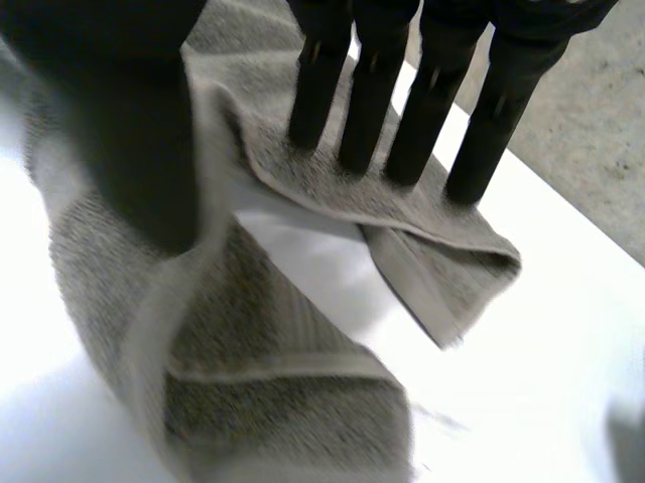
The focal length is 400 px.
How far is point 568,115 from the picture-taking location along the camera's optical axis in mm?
549

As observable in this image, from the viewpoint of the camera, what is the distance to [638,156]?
511 millimetres

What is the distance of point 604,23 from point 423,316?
0.480m

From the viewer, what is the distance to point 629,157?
51.7 cm

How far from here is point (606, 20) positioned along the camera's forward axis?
1.640 feet

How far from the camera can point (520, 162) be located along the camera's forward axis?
58.1 centimetres

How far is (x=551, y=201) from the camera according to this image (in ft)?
1.789

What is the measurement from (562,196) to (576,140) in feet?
0.265

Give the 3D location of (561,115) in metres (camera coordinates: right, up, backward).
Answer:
(0.342, 0.174, -0.555)

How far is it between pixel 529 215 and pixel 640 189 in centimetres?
16.3

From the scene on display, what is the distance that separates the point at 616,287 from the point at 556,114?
0.823 feet

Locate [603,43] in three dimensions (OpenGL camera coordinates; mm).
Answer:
(366, 251, -507)

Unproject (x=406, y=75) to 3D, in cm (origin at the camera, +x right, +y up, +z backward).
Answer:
(13.7, 25.3, -61.7)

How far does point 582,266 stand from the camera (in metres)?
0.473

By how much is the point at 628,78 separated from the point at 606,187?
0.457 feet

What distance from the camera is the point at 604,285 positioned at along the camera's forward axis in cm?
46.8

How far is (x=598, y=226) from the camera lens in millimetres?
557

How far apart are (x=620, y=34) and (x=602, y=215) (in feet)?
0.763
